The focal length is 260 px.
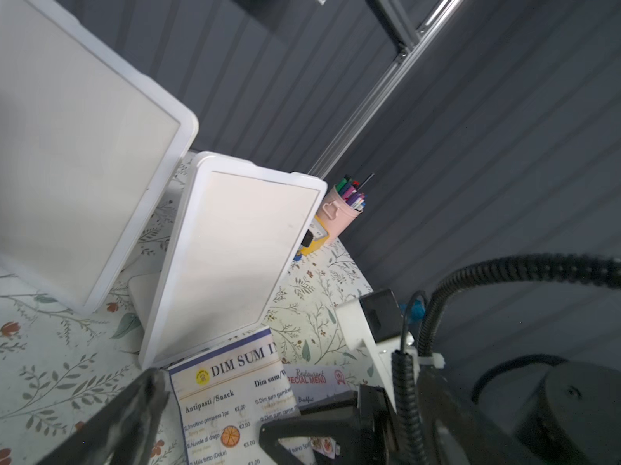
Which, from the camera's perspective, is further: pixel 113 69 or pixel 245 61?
pixel 245 61

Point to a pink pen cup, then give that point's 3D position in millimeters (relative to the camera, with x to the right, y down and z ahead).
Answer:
[337,214], at (62, -41, 635)

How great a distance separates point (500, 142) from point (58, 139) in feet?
2.423

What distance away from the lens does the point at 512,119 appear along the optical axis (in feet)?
1.929

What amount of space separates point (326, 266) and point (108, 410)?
0.554 meters

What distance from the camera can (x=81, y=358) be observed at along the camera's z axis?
0.225 metres

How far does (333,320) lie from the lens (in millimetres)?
504

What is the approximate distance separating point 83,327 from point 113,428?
0.251 m

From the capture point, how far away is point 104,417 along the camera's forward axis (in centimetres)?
6.5

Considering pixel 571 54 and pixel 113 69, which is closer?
pixel 113 69

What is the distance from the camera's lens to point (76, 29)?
6.78 inches

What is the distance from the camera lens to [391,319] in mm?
191

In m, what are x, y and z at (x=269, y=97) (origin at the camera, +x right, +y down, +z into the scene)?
(-0.098, -0.298, 0.607)

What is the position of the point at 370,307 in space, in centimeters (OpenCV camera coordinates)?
(4.2, 5.1, 19.5)

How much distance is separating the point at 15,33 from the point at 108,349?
0.256 metres

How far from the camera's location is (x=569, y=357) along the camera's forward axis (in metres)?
0.524

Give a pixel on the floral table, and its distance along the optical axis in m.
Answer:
(35, 363), 0.202 m

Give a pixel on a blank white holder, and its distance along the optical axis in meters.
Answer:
[59,169], 0.199 meters

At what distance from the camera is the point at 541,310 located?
54.9 centimetres
